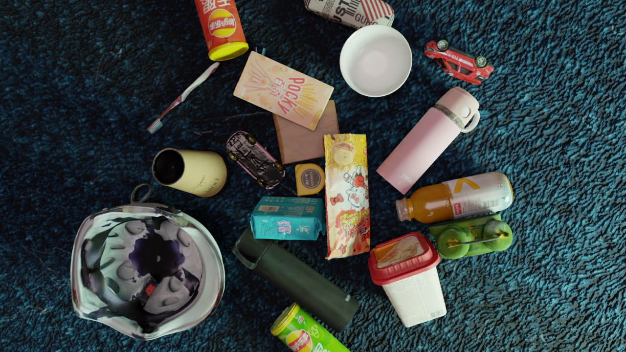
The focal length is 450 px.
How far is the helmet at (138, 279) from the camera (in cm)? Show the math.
Edge pixels: (70, 273), (225, 273)
Actual span across the line of sight ≈ 27.2 cm
Apparent span = 225 - 70 = 155 px
Depth = focal length · actual span / apparent span = 450 · 27.2 / 155 = 79.0 cm
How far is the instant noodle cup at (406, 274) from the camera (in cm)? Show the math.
Edge pixels: (395, 238), (424, 322)
Actual span across the line of sight ≈ 15.3 cm
Apparent span = √((424 - 395)² + (322 - 238)²) = 89 px
Depth = focal length · actual span / apparent span = 450 · 15.3 / 89 = 77.4 cm
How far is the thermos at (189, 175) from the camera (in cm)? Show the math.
Edge pixels: (151, 170), (227, 176)
Actual span across the line of sight ≈ 13.2 cm
Apparent span = √((227 - 151)² + (176 - 170)²) = 76 px
Depth = focal length · actual span / apparent span = 450 · 13.2 / 76 = 78.2 cm
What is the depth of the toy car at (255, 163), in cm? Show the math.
Edge pixels: (230, 136), (280, 182)
Actual span across the line of sight ≈ 12.4 cm
Apparent span = √((280 - 230)² + (182 - 136)²) = 68 px
Depth = focal length · actual span / apparent span = 450 · 12.4 / 68 = 82.1 cm
